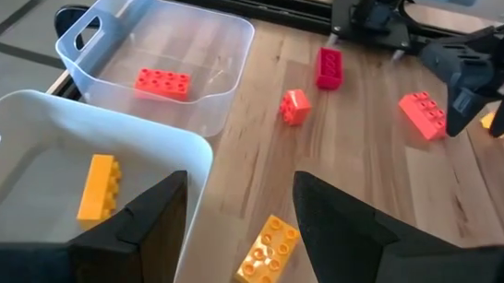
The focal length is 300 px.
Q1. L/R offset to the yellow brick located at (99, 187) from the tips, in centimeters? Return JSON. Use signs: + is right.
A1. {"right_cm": -11.7}

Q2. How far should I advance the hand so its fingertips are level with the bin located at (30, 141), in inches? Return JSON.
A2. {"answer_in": 7.1}

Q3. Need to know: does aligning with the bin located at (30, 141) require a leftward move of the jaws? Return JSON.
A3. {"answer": true}

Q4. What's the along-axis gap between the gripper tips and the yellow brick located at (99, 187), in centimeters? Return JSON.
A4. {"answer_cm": 13.7}

